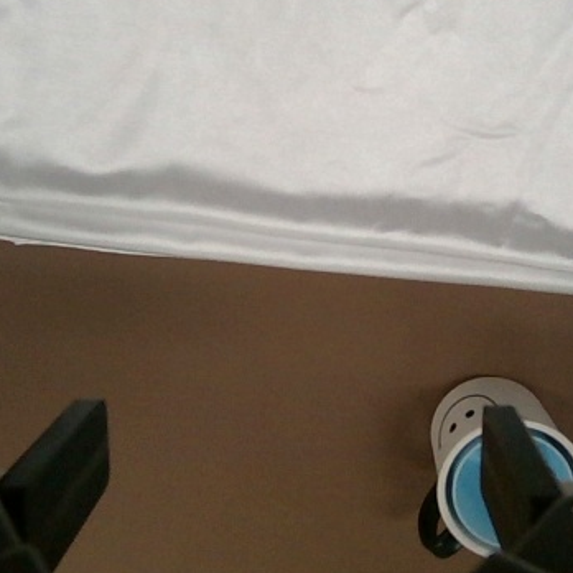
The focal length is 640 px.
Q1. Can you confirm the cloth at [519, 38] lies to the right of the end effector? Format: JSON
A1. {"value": true}

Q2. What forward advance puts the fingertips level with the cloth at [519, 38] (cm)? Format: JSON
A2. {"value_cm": 29.7}

